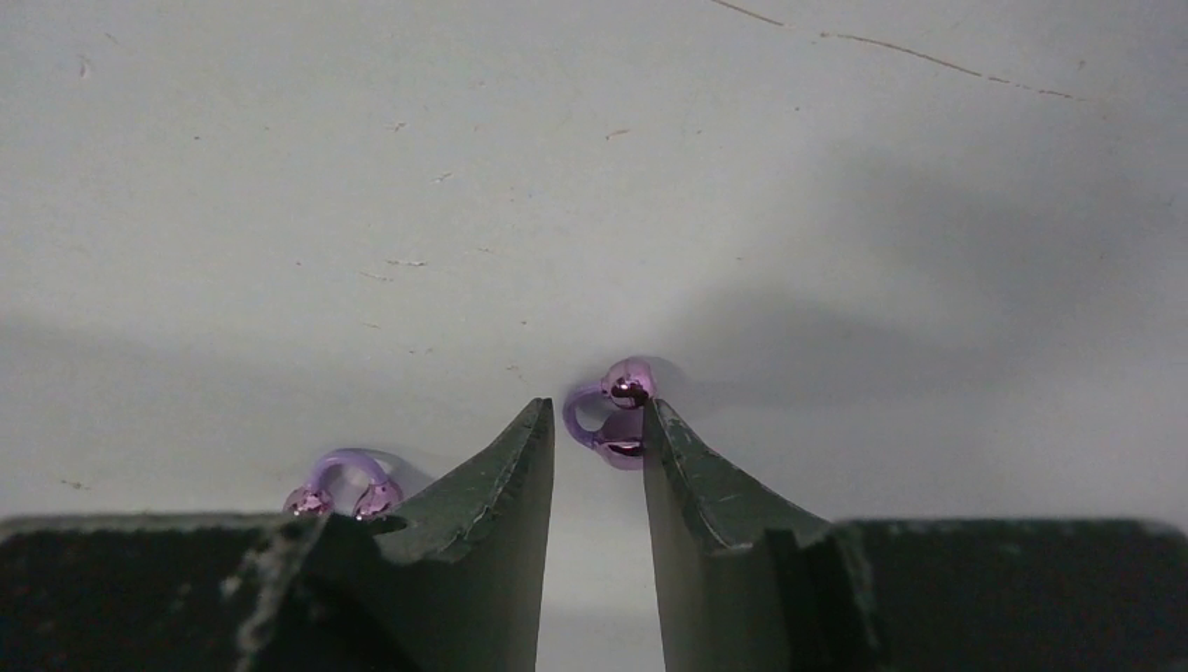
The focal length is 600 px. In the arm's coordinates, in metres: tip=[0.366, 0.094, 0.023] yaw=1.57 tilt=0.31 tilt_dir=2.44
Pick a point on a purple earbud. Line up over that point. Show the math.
Purple earbud: at (625, 385)
Where the gripper would land: (591, 390)
Offset right in the image ≈ 0.008 m
Offset up in the image ≈ 0.002 m
Image right, in the arm's axes = (cos(yaw), sin(yaw)) = (cos(1.57), sin(1.57)) = (0.001, 1.000)
Image up, in the arm's axes = (-sin(yaw), cos(yaw)) = (-1.000, 0.001)
Move = offset right × image right + offset up × image up = 0.008 × (0.001, 1.000) + 0.002 × (-1.000, 0.001) = (-0.002, 0.008) m
Target = tip + move = (0.366, 0.094) + (-0.002, 0.008) = (0.364, 0.102) m
Length of the move = √((-0.002)² + 0.008²) = 0.008 m
Lined up already (within 0.02 m)? 0.008 < 0.02, so yes
